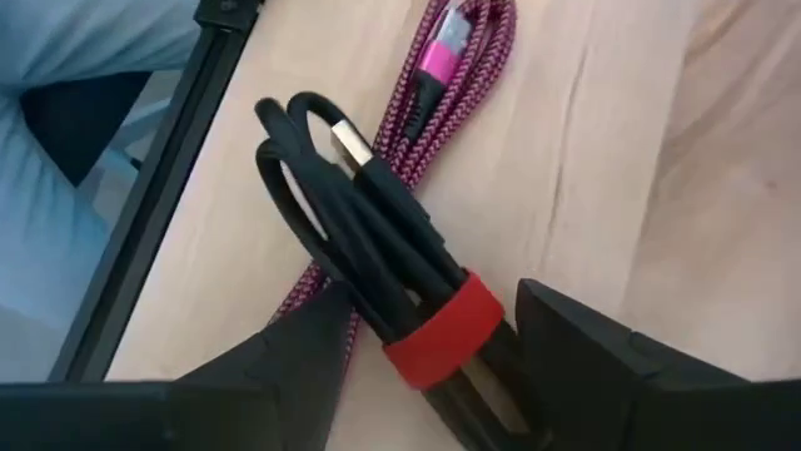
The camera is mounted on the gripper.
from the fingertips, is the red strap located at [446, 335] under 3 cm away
yes
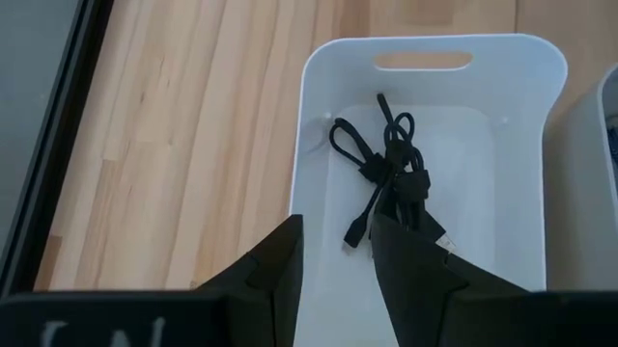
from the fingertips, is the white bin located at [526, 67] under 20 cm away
yes
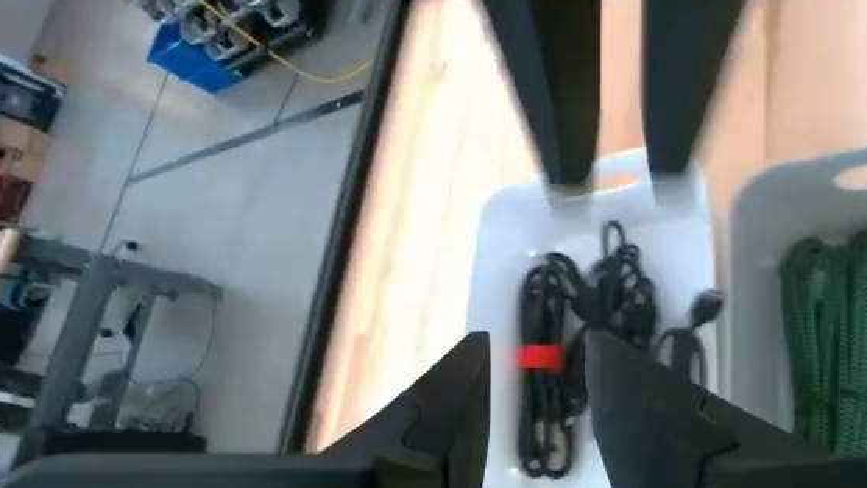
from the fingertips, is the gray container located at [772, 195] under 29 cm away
yes
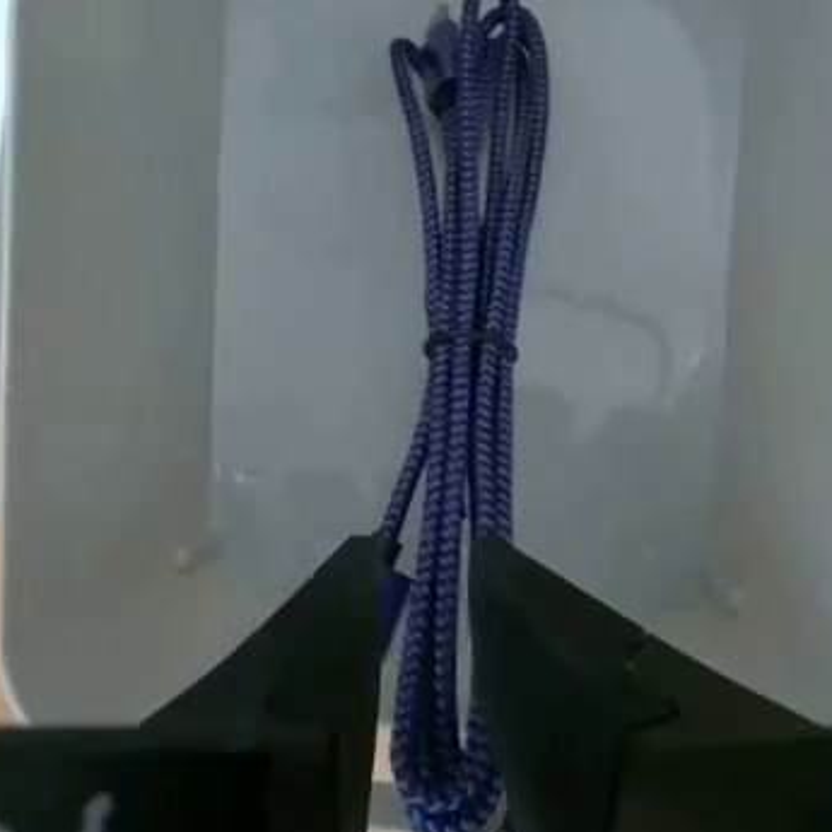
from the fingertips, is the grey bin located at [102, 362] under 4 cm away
no
